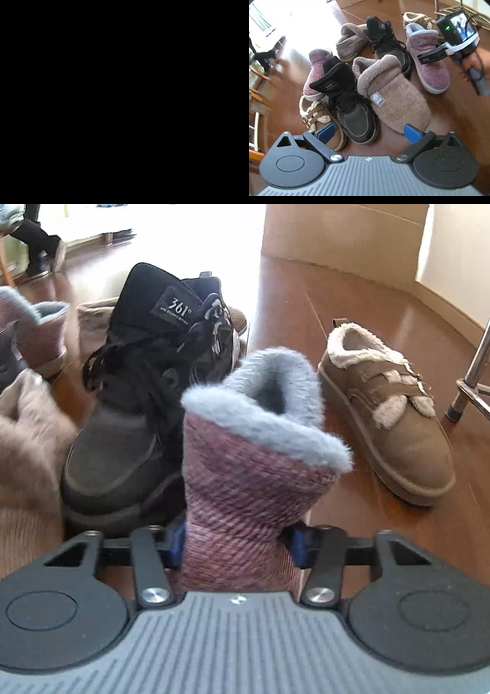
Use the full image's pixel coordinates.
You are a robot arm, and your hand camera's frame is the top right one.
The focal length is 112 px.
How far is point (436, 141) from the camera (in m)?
0.08
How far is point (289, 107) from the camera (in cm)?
47.7
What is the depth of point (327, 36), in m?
0.69
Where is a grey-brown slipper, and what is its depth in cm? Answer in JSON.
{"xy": [350, 42], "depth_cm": 42.7}
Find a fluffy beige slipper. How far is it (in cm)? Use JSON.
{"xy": [393, 96], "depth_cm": 25.3}
